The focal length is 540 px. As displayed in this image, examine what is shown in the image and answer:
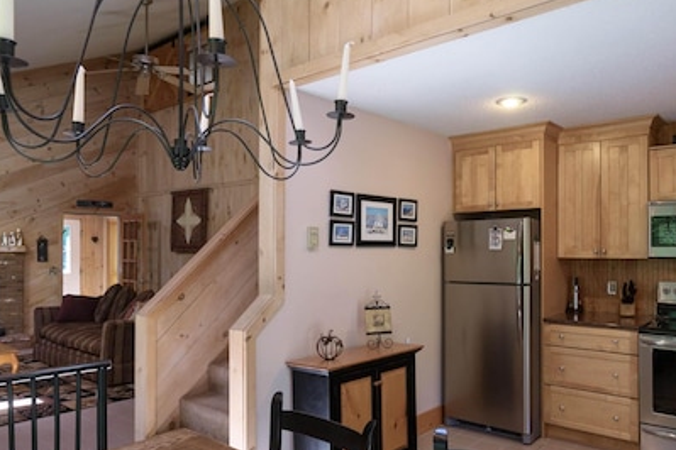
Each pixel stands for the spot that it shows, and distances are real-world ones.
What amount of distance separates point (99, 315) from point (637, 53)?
258 inches

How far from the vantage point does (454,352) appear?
4243 millimetres

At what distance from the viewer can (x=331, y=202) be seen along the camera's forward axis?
353 cm

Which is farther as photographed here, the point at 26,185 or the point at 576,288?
the point at 26,185

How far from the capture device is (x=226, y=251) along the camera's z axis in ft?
13.4

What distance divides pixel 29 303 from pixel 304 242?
6.49 meters

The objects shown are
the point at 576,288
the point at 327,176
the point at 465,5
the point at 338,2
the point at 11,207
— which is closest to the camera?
the point at 465,5

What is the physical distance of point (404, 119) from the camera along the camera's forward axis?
4.01 meters

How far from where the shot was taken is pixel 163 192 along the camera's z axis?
28.2 feet

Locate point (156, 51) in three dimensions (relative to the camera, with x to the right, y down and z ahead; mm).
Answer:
(-2509, -2439, 8074)

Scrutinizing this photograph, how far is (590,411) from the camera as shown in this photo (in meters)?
3.67

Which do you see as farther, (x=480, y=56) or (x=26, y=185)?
(x=26, y=185)

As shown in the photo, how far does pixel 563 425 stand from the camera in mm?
3825

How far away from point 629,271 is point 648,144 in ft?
3.32

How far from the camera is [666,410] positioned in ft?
10.8

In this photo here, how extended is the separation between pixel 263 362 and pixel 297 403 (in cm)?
35

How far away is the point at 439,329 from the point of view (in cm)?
437

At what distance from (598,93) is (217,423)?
10.3 feet

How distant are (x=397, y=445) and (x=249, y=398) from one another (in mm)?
1048

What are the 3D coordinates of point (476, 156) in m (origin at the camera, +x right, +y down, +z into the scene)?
(1.16, -0.57, 4.39)

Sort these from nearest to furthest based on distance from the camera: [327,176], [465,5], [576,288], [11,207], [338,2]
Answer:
[465,5], [338,2], [327,176], [576,288], [11,207]

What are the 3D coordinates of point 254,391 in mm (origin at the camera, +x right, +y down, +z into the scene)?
(-446, 924, 3037)

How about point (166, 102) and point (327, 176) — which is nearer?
point (327, 176)
